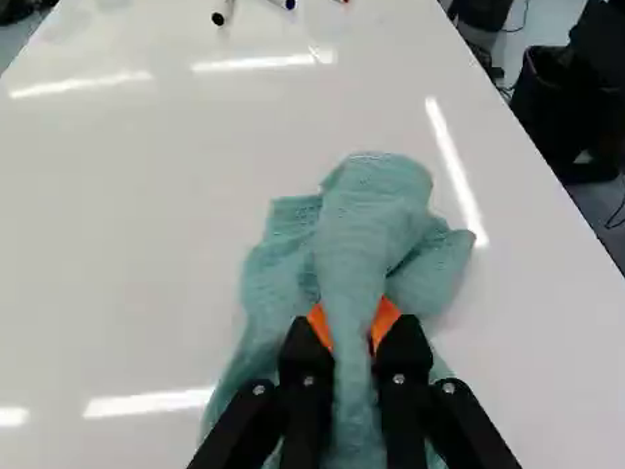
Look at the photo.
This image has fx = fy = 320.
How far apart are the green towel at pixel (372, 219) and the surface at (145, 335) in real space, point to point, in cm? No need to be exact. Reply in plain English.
Between the green towel at pixel (372, 219) and the surface at (145, 335), the distance is 17 cm.

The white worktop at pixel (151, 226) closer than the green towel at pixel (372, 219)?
No.

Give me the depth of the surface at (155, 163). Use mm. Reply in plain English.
The surface at (155, 163) appears at a camera distance of 327 mm.

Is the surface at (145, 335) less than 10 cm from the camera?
No.

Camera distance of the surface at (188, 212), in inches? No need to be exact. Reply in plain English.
The surface at (188, 212) lies at roughly 11 in from the camera.

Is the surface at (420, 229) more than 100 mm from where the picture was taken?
Yes.

